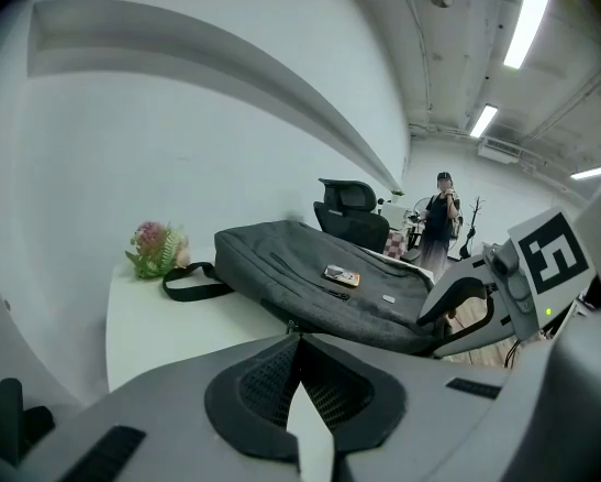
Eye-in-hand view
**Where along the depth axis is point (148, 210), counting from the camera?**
43.7 centimeters.

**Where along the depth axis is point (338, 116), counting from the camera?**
93.4 centimeters.

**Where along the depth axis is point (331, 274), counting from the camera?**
31.7 centimeters.

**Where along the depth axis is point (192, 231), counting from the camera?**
58.4 centimeters.

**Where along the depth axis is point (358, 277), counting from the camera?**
32.1 centimeters.

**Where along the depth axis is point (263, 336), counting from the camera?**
20.7 centimeters.

